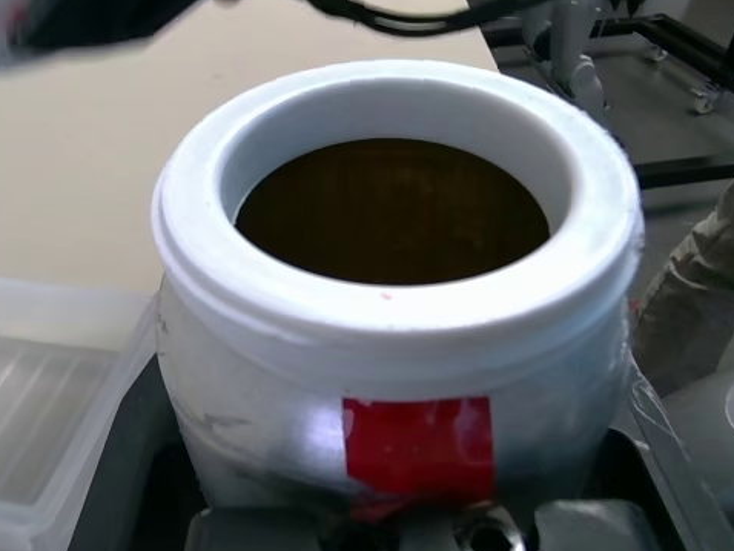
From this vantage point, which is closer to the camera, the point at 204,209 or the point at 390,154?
the point at 204,209

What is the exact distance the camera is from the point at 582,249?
0.059m

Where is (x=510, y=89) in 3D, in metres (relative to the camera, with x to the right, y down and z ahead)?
(0.019, -0.024, 0.080)

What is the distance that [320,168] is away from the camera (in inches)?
3.47

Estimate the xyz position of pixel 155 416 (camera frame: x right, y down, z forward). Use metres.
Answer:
(-0.028, 0.019, 0.080)

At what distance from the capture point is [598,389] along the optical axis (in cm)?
6.9

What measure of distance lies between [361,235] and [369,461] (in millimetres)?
44

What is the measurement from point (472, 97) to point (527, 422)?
42 millimetres

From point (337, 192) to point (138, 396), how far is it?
41 mm

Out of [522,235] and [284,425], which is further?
[522,235]

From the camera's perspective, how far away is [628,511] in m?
0.064

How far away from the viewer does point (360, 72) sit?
0.270 feet

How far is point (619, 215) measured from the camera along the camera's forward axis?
0.063 metres

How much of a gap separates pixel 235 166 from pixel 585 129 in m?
0.043

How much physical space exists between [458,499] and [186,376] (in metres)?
0.032

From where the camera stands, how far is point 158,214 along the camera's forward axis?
6.5 centimetres

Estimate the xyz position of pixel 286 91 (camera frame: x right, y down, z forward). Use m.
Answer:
(-0.011, -0.025, 0.080)

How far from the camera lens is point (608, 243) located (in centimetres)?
6.0

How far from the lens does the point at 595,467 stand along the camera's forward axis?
8.2 centimetres

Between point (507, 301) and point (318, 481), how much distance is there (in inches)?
1.09

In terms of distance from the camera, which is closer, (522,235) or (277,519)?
(277,519)
